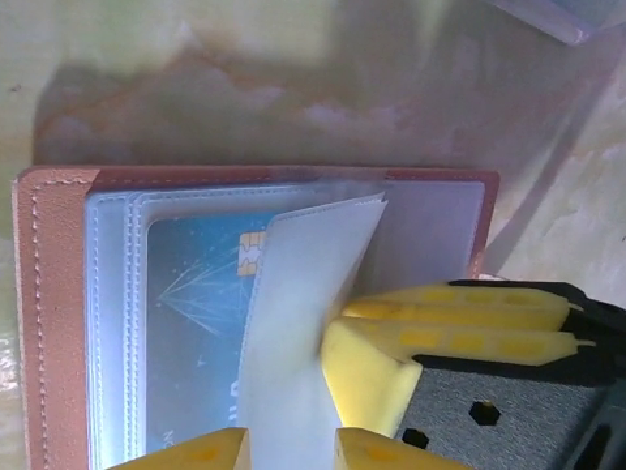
To come in line with the gripper, the blue credit card at pixel (194, 300) has to travel across the image to the right.
Horizontal side of the fingertips where the open brown card holder at pixel (51, 327) appears: left
